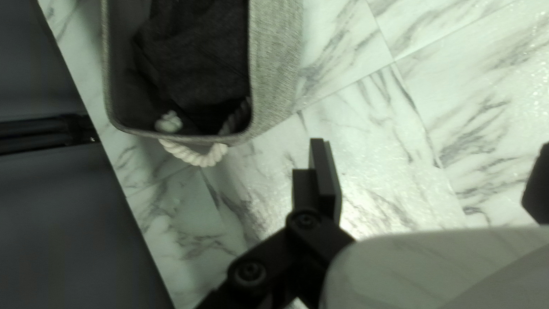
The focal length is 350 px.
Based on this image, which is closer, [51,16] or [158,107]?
[158,107]

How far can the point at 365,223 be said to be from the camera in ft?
1.465

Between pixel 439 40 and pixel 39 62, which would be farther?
pixel 39 62

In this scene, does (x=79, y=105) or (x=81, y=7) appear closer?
(x=81, y=7)

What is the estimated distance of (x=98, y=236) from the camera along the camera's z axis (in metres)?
0.561

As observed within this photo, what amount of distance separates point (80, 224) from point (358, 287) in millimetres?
578

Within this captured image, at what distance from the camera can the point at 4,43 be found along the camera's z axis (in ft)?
1.861

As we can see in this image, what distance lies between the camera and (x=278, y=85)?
15.46 inches

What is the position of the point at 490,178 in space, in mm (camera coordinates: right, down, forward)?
(237, 27, 384)

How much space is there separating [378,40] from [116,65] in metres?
0.314

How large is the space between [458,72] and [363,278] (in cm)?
38.0

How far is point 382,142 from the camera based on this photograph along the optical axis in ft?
1.391

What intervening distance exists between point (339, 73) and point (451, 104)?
0.428 feet

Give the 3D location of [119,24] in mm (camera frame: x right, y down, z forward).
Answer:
(-198, -166, 455)

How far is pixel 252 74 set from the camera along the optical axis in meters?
0.351

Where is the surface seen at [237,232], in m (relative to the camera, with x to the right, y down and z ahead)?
(-0.055, 0.115, 0.522)

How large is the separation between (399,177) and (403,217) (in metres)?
0.049

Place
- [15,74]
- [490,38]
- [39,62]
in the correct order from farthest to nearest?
[39,62], [15,74], [490,38]

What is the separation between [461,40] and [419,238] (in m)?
0.373

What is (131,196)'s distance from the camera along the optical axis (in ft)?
1.928

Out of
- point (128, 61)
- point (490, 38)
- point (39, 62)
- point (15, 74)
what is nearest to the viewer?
point (490, 38)

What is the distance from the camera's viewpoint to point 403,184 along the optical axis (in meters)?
0.421

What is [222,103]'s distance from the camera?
0.463m
